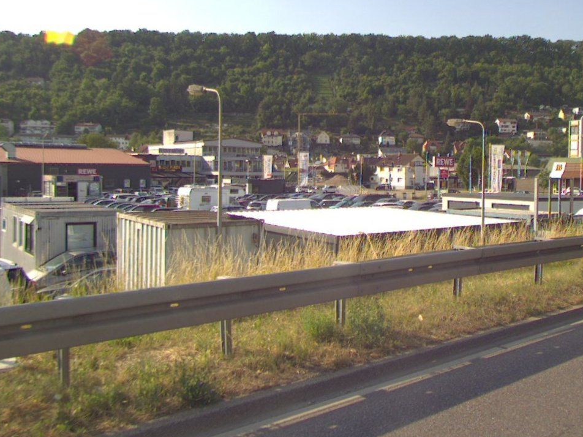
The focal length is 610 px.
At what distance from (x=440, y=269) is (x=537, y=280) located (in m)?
2.89

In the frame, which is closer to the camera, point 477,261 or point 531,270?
point 477,261

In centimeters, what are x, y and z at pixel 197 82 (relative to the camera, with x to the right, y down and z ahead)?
(-215, -304, 1408)

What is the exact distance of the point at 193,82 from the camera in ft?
46.5

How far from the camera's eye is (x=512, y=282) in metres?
8.11

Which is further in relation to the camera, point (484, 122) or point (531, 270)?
point (484, 122)

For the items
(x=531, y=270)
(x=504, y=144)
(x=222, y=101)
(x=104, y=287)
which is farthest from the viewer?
(x=504, y=144)

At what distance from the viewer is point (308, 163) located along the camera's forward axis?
75.3 meters

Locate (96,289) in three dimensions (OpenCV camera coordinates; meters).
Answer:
(-2.07, 0.73, 6.69)

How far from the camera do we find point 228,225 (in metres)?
13.6

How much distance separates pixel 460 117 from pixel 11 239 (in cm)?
1787

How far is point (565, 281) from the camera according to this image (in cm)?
832

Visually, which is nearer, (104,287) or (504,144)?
(104,287)

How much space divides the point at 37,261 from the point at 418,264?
17.8 metres

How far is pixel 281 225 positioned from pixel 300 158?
5723cm

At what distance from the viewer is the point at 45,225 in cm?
2120

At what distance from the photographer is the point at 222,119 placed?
1323cm

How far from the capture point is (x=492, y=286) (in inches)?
309

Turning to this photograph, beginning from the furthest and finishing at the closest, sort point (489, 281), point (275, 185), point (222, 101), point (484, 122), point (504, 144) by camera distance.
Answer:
1. point (275, 185)
2. point (504, 144)
3. point (484, 122)
4. point (222, 101)
5. point (489, 281)

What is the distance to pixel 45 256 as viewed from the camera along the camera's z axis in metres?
21.3

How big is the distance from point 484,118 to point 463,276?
13422 mm

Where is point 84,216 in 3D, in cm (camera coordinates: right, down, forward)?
(-723, -9, 2188)

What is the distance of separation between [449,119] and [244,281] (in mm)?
14297
